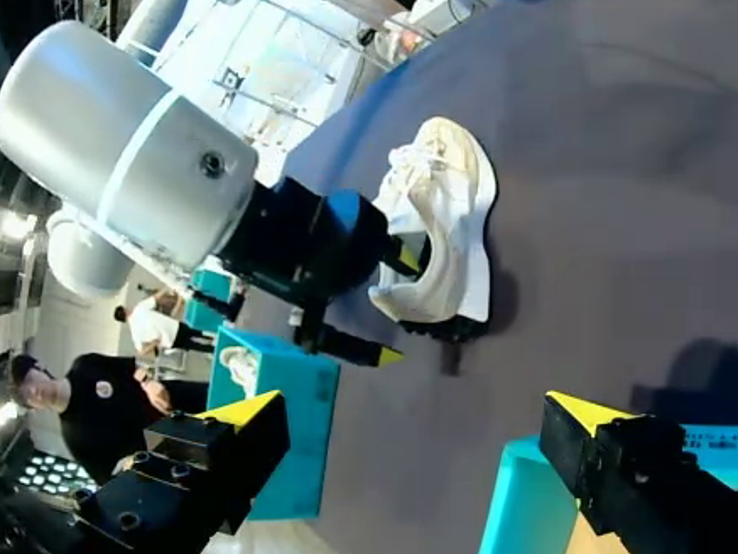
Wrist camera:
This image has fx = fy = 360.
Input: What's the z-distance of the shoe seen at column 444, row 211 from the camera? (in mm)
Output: 358 mm.
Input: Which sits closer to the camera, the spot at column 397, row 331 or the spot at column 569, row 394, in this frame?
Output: The spot at column 569, row 394.
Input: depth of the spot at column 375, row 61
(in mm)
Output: 2477 mm.
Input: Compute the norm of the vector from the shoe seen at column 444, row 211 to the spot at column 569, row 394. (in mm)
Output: 218 mm.
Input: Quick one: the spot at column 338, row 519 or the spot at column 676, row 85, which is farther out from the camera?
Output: The spot at column 338, row 519.
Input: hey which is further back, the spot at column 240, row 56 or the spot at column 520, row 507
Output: The spot at column 240, row 56.
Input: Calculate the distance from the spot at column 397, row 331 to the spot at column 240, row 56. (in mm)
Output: 3980 mm.
